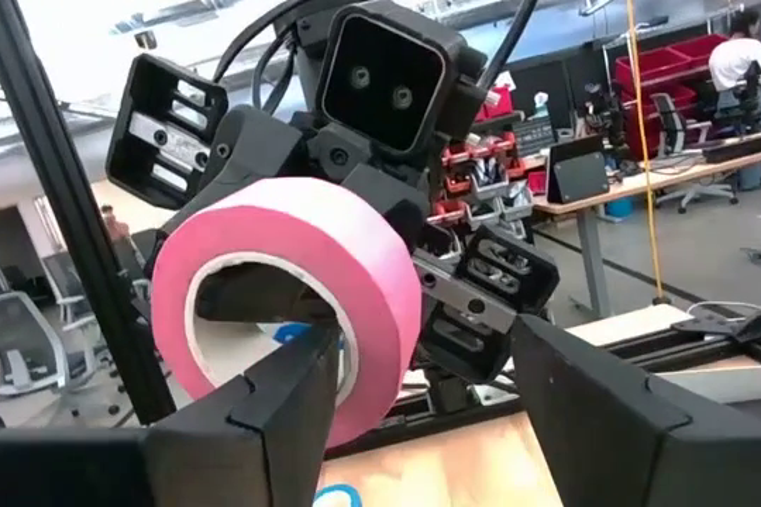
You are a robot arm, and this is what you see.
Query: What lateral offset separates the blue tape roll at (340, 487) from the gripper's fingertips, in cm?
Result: Left: 5.5 centimeters.
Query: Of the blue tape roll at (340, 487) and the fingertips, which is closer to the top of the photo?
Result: The fingertips.
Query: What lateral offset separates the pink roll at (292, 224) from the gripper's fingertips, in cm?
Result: Left: 2.8 centimeters.
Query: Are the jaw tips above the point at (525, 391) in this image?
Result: Yes.
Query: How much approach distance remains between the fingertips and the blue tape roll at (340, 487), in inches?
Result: 10.5 inches.
